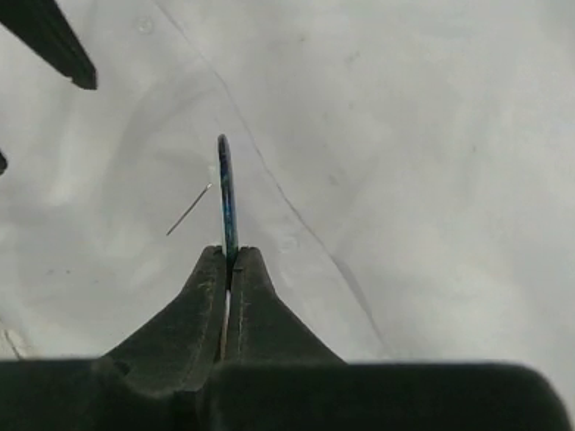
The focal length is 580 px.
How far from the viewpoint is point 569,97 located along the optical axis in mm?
288

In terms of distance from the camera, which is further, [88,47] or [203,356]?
[88,47]

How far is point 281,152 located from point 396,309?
0.353 ft

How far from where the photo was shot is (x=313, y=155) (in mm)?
326

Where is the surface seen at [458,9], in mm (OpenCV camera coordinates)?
(92, -111, 309)

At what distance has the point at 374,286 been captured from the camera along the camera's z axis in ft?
1.004

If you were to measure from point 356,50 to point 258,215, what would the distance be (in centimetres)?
10.9

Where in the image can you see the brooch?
(224, 190)

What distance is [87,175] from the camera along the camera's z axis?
35.9 centimetres

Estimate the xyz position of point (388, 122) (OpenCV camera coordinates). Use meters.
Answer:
(0.055, -0.051, 0.315)

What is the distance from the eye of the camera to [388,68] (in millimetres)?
318

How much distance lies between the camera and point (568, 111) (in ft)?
0.946

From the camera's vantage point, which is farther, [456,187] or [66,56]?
[456,187]

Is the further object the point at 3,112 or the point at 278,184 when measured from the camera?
the point at 3,112

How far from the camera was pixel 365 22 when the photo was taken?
0.324m

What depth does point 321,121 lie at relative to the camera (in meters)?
0.327

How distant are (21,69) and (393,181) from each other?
10.83 inches

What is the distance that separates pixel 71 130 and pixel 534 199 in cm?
28.3
